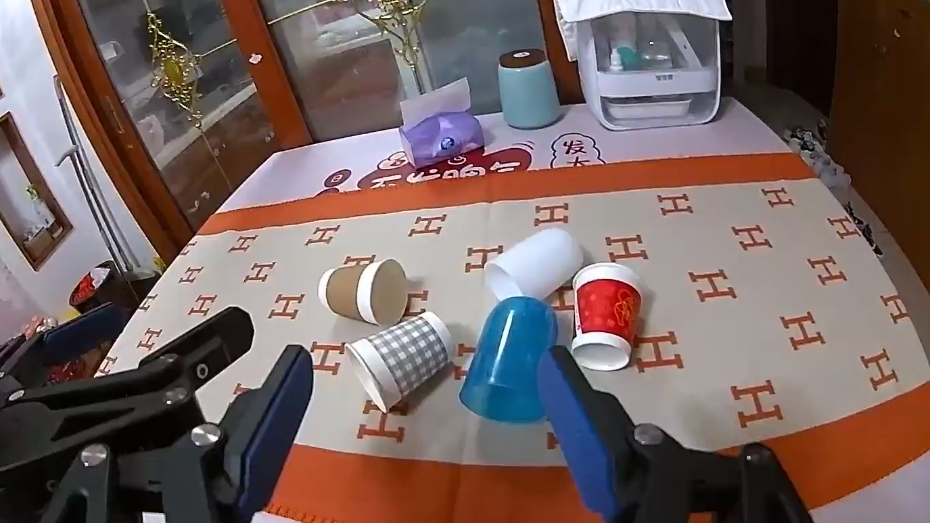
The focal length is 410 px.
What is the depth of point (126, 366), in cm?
50.6
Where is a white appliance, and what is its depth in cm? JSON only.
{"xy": [636, 19], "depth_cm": 54.9}
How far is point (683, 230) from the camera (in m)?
0.443
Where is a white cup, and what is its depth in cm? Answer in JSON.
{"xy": [538, 263], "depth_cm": 40.2}
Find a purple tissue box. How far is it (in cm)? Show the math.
Position in the image: (444, 135)
Endpoints: (403, 149), (478, 124)
Size in the image = √((478 − 403)² + (149 − 124)²) = 79 px
True size ≈ 14.3 cm
Distance from the camera = focal length × true size ÷ size in the image = 410 × 14.3 ÷ 79 = 74.2 cm
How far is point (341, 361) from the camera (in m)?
0.433
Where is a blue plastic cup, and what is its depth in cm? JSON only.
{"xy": [519, 331], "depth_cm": 34.1}
